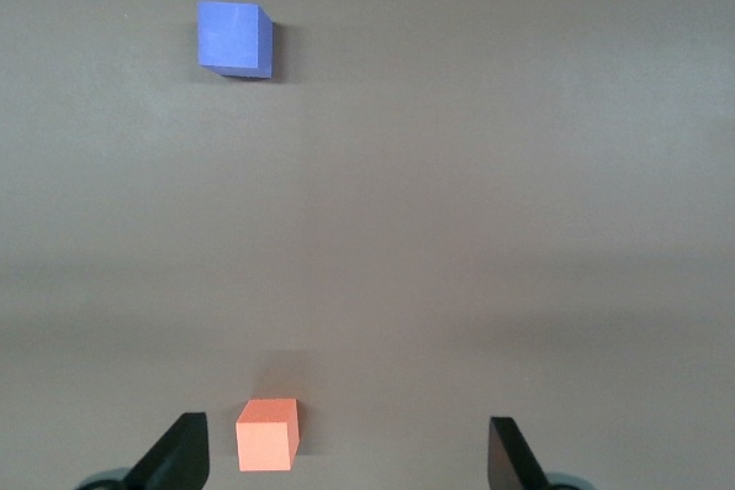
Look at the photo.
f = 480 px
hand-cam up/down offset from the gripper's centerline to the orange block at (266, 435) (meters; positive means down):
0.198
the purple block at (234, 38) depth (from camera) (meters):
0.468
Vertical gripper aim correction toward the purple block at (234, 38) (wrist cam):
up
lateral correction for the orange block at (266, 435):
left
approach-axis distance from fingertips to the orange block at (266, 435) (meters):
0.370
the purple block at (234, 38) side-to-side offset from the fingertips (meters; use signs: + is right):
-0.133
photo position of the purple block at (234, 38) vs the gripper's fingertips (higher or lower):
higher
